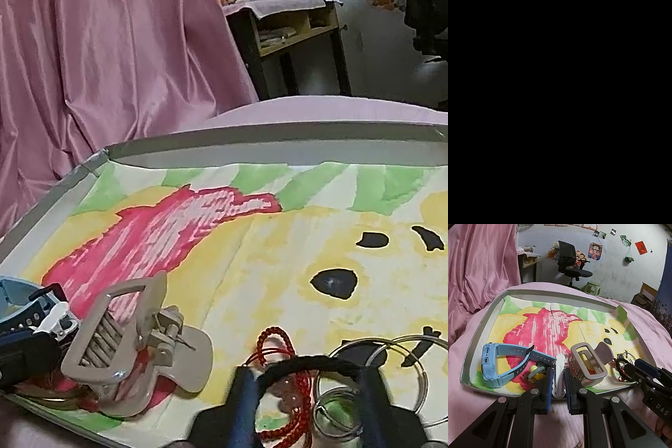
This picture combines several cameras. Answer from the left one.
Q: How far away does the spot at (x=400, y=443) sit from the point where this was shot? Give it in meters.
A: 0.068 m
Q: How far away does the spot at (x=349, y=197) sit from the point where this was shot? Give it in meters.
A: 0.247 m
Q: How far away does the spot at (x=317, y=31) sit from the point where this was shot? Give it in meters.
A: 1.455 m
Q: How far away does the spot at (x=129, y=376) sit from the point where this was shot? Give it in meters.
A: 0.148 m
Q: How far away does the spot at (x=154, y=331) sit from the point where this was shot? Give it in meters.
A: 0.153 m
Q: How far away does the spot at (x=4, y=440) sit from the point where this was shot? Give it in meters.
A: 0.145 m
